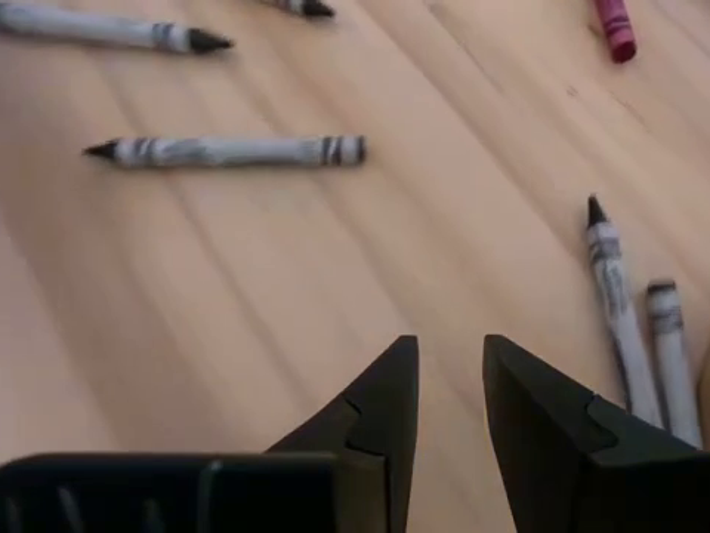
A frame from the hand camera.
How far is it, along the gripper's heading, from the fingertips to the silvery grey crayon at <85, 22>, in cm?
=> About 9.4 centimeters
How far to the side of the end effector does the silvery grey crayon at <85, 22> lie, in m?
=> 0.127 meters to the left
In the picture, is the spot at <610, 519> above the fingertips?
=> No
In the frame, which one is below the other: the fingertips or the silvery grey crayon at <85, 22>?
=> The fingertips
